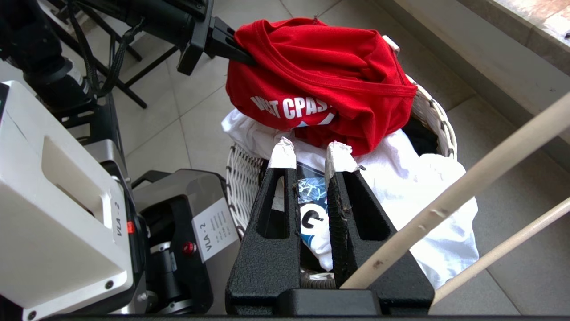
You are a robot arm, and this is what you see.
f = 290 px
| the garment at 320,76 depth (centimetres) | 34 |
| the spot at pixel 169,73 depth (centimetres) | 142 |
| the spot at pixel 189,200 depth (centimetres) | 66 |
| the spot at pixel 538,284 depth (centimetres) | 55 |
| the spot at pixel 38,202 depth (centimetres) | 27 |
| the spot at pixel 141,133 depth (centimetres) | 131 |
